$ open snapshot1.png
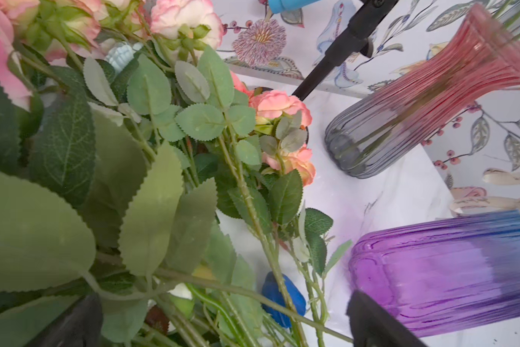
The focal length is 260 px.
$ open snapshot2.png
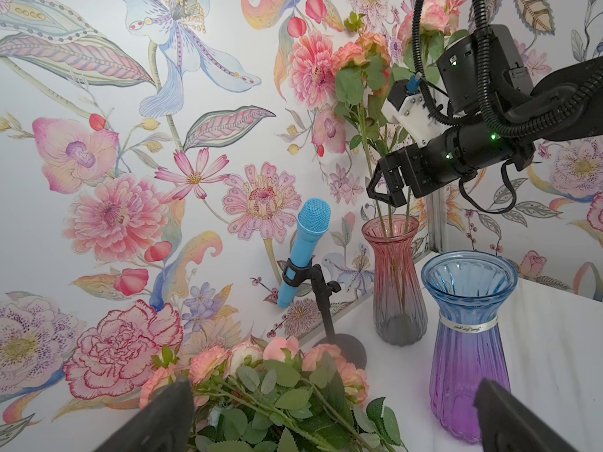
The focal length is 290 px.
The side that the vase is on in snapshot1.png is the right.
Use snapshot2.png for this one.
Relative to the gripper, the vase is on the right.
